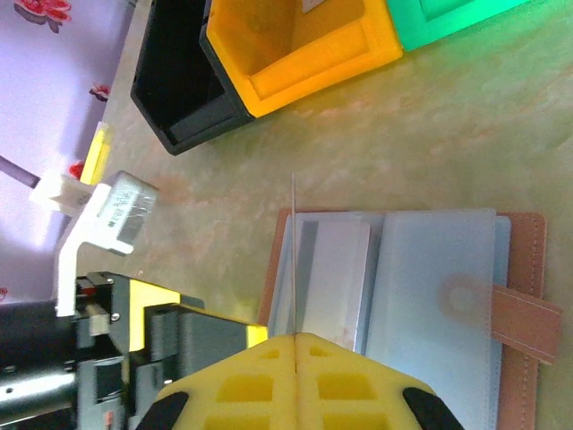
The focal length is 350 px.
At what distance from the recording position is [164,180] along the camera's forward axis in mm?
405

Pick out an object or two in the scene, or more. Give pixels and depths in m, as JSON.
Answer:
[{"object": "card holder", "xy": [431, 269], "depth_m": 0.165}]

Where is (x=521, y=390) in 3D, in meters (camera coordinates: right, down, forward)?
(0.094, 0.070, 0.139)

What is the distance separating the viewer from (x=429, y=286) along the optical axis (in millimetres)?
164

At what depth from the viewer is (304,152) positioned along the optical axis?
0.863 ft

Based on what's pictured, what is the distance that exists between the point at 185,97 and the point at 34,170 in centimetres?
47.4

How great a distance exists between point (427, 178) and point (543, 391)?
0.109 m

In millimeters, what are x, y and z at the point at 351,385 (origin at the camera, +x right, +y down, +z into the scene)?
(13, 35, 72)

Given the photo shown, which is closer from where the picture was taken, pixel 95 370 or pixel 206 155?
pixel 95 370

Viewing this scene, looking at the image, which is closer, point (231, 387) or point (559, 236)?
point (231, 387)

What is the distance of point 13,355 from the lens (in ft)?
0.470

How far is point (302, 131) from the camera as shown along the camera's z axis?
27.1 cm

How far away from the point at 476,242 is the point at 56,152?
0.761m

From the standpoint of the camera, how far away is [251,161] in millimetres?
304

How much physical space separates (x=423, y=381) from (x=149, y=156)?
0.413 metres

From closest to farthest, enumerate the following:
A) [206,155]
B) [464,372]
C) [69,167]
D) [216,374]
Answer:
[216,374] → [464,372] → [206,155] → [69,167]

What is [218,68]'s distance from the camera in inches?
10.07

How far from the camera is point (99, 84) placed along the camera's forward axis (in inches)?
28.79
